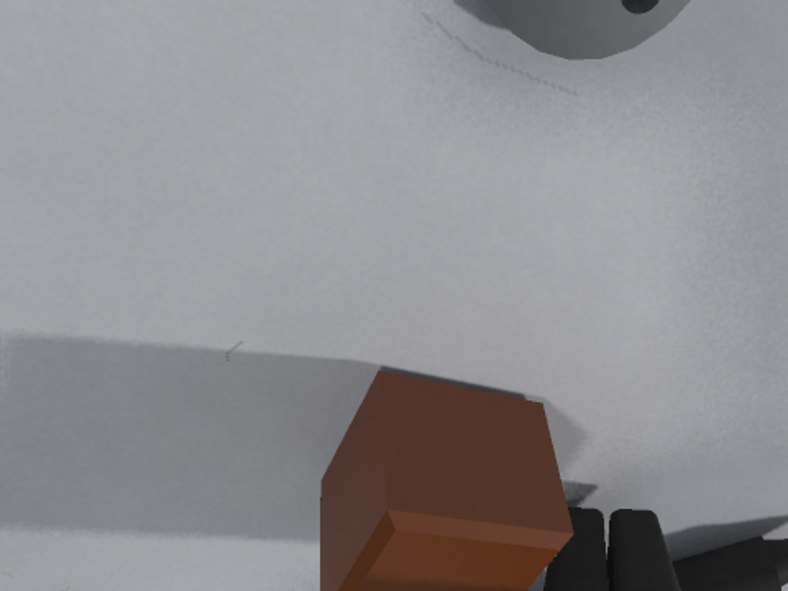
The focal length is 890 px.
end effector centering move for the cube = left: 0.022 m and up: 0.033 m
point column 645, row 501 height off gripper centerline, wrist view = up: 0.005 m
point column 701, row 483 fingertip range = 0.019 m
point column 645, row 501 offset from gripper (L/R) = right: 0.007 m
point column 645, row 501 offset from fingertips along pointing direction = 0.006 m
